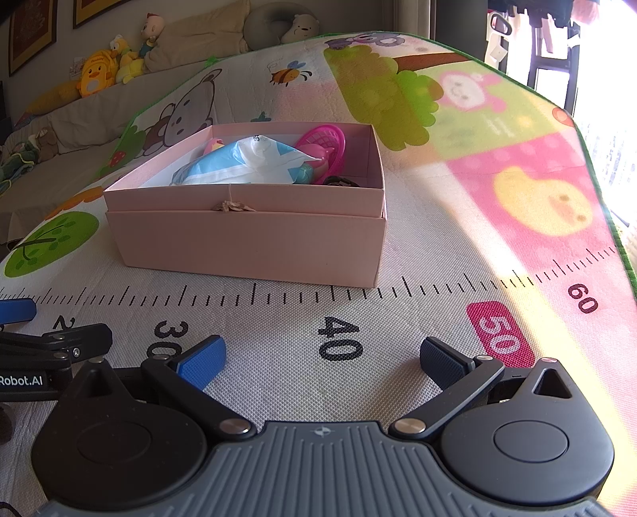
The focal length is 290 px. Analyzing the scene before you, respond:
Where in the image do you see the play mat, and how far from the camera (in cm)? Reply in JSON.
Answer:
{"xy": [497, 191], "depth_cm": 28.6}

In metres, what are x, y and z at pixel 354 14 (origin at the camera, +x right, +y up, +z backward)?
(0.133, 1.081, -0.916)

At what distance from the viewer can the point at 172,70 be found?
0.91 m

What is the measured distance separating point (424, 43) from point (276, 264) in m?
0.51

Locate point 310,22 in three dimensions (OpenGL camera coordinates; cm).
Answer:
(-5.1, 101.2, -91.3)

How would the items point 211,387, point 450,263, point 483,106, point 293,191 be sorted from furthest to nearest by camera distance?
1. point 483,106
2. point 450,263
3. point 293,191
4. point 211,387

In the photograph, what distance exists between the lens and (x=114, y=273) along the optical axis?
0.20 meters

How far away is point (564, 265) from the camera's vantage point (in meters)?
0.20

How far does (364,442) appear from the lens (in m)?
0.05

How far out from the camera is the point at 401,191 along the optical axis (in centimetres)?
31.1

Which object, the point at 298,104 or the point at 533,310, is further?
the point at 298,104

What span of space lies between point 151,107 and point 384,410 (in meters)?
0.90

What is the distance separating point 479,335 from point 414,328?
4.2 cm

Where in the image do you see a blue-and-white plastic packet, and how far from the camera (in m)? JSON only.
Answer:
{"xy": [243, 163], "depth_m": 0.218}

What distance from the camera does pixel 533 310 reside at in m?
0.17

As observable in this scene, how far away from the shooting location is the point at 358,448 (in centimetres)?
4.7

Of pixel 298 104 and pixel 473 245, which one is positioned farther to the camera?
pixel 298 104

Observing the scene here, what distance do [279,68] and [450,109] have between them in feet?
1.06

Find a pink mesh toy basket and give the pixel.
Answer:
(325,139)

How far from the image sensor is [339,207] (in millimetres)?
159
